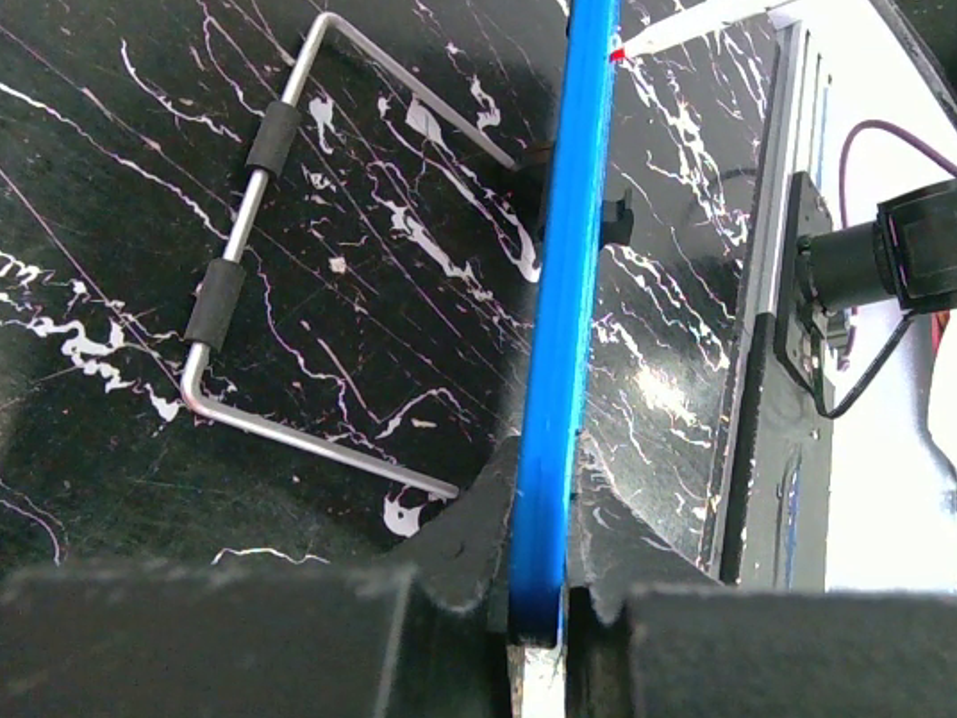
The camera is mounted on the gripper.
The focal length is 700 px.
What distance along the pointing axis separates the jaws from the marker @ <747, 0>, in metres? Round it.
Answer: 0.15
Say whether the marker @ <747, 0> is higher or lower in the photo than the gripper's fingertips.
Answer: higher
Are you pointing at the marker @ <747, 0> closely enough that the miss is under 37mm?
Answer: no
